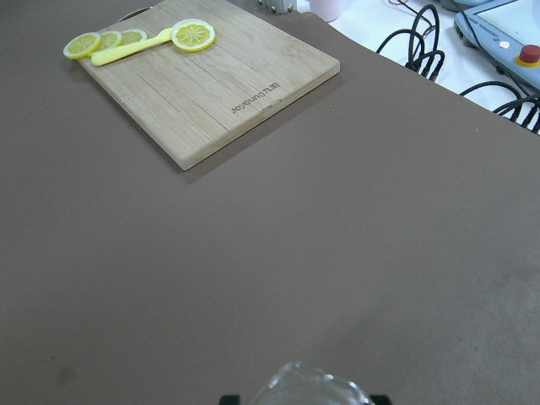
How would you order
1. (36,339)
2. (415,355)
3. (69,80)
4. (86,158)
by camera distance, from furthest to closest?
(69,80) > (86,158) > (36,339) > (415,355)

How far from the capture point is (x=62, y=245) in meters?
0.38

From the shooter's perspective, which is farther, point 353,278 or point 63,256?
point 63,256

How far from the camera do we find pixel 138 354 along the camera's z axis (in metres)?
0.31

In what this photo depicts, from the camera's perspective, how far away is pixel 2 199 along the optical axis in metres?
0.43

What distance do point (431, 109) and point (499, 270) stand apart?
0.20m

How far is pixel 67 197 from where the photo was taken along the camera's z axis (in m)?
0.42

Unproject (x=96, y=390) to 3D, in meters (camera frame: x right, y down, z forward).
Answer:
(-0.133, 0.144, 0.297)

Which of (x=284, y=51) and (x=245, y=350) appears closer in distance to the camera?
(x=245, y=350)

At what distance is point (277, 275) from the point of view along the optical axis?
1.115ft

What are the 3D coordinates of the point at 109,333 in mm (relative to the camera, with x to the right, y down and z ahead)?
(-134, 110, 323)

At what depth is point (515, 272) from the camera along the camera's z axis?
0.32 meters

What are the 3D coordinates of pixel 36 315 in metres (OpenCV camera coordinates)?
(-0.204, 0.100, 0.339)

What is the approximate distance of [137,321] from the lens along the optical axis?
0.33 m

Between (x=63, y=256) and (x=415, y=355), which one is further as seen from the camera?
(x=63, y=256)

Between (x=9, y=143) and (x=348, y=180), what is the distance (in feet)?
1.37

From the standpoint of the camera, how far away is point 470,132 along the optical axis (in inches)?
16.45

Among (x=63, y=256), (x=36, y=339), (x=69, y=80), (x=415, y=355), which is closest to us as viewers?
(x=415, y=355)

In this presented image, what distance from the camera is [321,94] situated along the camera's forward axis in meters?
0.48

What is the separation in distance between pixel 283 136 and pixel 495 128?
0.23 meters

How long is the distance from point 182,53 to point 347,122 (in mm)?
252

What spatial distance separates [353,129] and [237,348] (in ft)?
0.87

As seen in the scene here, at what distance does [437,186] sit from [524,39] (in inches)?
16.83
